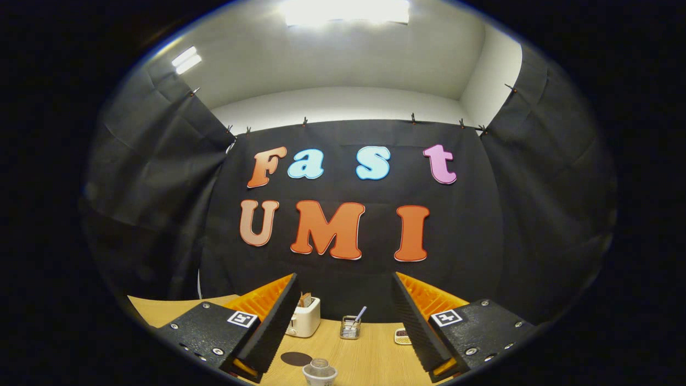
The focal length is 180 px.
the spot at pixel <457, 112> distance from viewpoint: 165.1 cm
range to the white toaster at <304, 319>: 43.4 cm
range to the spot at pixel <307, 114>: 172.8 cm
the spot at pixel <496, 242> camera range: 60.7 cm
